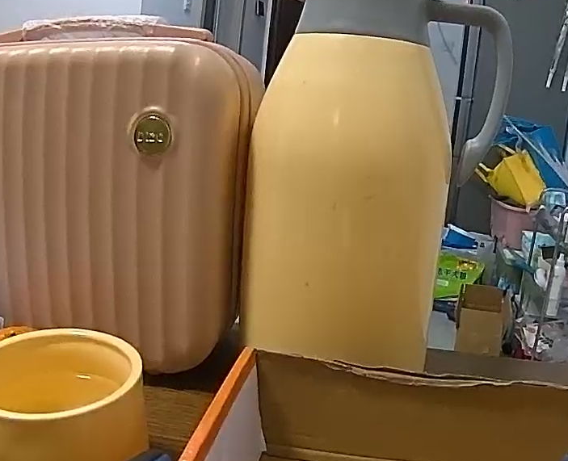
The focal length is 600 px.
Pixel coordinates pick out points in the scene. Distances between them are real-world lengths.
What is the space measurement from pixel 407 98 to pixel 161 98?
0.15 meters

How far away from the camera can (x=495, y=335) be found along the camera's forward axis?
196.5 centimetres

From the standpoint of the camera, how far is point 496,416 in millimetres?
312

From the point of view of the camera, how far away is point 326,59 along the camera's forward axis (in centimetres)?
36.5

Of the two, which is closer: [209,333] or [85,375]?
[85,375]

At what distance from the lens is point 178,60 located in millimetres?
360

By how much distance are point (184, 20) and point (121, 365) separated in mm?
2996

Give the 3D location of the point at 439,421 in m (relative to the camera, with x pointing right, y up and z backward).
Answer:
(0.086, -0.106, -0.319)

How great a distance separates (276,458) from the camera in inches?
13.25

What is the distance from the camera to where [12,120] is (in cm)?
38.3

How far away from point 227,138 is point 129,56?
0.08 metres

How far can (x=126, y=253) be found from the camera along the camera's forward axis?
1.285 feet

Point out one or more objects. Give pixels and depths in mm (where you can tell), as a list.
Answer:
- peach ribbed case (63, 189): 388 mm
- yellow mug (46, 405)
- open cardboard box (498, 409): 311 mm
- yellow thermos jug (346, 189): 366 mm

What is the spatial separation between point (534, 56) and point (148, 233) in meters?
2.72

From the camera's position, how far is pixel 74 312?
40.9 cm

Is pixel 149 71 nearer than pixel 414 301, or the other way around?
pixel 149 71

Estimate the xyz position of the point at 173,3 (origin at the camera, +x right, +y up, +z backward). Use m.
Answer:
(-0.571, 1.135, -2.842)

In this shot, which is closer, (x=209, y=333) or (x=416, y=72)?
(x=416, y=72)
